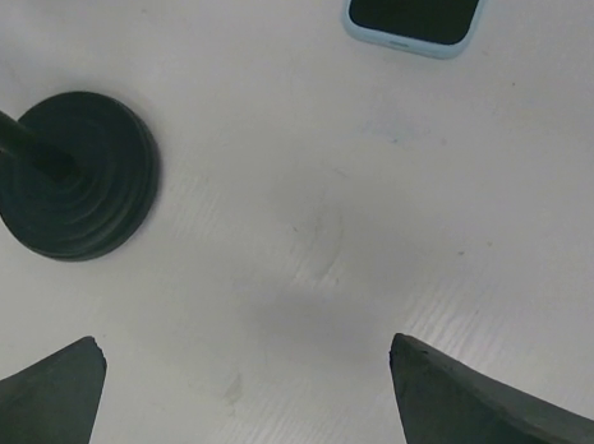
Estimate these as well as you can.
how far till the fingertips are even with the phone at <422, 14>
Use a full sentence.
Only counting the approach direction, the phone at <422, 14> is forward of the fingertip plane by 0.222 metres.
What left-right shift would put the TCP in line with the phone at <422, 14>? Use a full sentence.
Measured sideways from the fingers, the position of the phone at <422, 14> is 0.099 metres right.
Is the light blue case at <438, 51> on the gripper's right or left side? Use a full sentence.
The light blue case is positioned to the gripper's right.
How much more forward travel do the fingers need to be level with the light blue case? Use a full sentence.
Counting only the direction the gripper points, the light blue case is ahead of the jaw tips by 0.207 metres.
